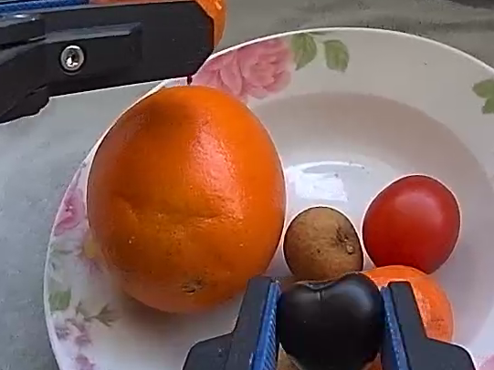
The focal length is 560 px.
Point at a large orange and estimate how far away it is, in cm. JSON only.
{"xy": [183, 190], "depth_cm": 14.6}
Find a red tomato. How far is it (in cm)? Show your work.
Position in the image: (412, 222)
Opposite edges: (365, 215), (459, 229)
Size in pixels = √((459 - 365)² + (229 - 215)²) = 95 px
Actual size ≈ 2.9 cm
Distance = focal length · actual size / size in pixels = 560 · 2.9 / 95 = 17.1 cm
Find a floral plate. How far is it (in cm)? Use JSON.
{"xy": [362, 107], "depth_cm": 21.9}
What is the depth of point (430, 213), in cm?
16.5
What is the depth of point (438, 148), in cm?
20.1
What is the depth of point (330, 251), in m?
0.169
